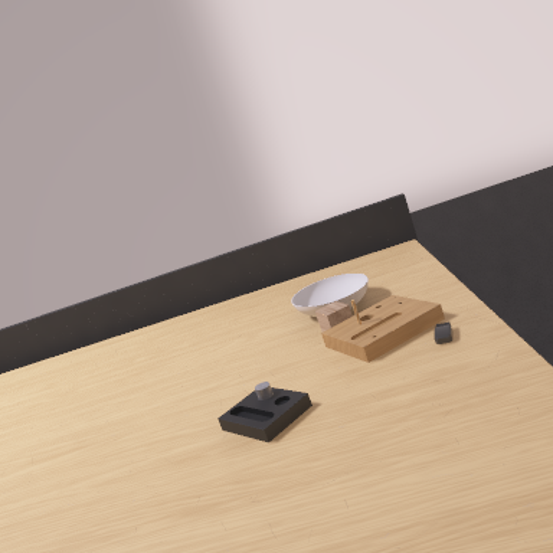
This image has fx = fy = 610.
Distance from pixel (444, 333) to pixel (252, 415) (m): 0.298
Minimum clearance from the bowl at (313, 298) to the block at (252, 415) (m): 0.236
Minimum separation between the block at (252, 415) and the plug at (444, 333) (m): 0.204
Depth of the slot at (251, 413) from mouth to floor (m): 0.009
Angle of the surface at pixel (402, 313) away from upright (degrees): 87
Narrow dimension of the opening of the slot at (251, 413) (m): 0.023
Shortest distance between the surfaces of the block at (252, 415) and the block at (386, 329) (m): 0.121
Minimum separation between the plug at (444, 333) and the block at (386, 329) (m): 0.024
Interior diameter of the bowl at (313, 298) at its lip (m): 0.146
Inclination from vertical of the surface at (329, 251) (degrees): 0
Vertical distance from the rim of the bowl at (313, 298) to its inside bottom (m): 0.040
